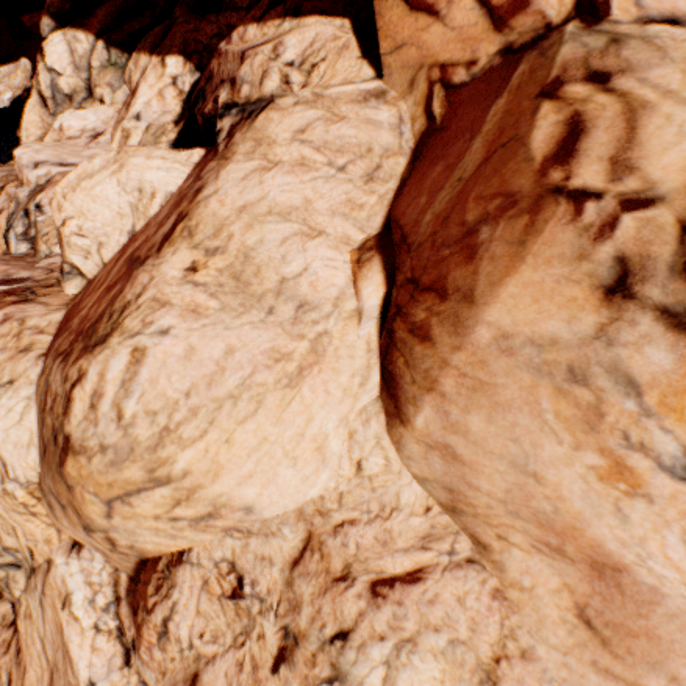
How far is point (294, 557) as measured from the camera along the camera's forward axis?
549 centimetres

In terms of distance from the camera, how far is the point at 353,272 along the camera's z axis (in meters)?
6.32

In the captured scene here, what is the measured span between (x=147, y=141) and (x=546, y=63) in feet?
32.9

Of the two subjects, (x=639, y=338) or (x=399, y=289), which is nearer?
(x=639, y=338)

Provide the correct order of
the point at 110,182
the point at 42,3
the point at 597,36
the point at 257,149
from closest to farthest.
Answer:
1. the point at 597,36
2. the point at 257,149
3. the point at 110,182
4. the point at 42,3

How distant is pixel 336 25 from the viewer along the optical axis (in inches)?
330

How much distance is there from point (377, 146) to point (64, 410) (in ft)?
17.6

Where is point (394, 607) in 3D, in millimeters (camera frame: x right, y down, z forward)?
(442, 2452, 5063)

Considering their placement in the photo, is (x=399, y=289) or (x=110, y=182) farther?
(x=110, y=182)

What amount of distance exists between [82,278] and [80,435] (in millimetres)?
4284

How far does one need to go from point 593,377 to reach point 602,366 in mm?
122

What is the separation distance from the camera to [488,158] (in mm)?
5587

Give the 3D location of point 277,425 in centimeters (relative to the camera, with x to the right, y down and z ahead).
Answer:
(-77, 91, 571)

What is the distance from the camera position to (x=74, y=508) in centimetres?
573

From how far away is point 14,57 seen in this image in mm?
20787

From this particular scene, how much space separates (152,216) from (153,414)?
3.93 m

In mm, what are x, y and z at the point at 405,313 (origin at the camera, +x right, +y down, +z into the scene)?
(681, -369, 5840)

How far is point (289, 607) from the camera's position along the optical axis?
205 inches

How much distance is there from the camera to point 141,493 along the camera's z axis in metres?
5.21

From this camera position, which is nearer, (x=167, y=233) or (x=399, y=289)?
(x=399, y=289)

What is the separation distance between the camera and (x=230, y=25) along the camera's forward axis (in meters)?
11.9

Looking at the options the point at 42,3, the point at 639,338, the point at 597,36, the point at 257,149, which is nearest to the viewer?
the point at 639,338

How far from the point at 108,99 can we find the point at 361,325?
507 inches
